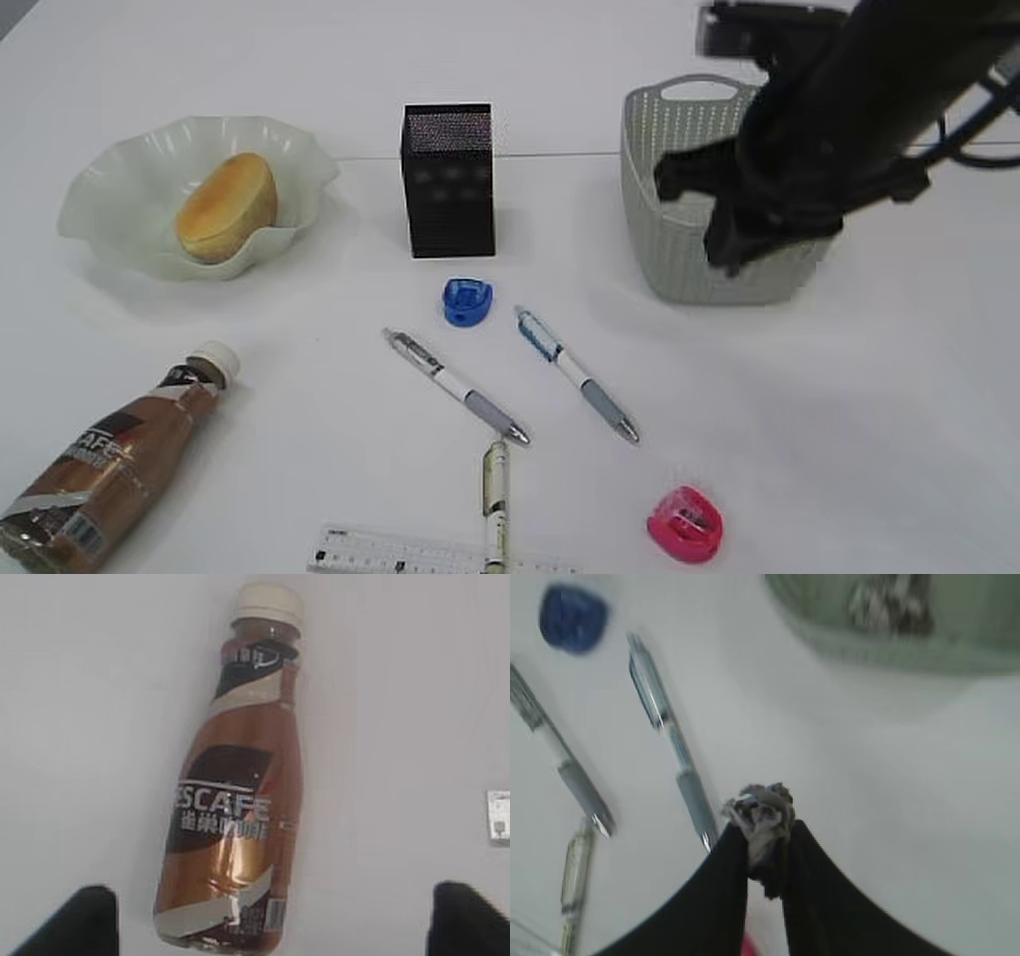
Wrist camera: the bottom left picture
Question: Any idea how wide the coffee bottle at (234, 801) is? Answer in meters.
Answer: 0.052

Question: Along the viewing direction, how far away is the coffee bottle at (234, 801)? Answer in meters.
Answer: 0.316

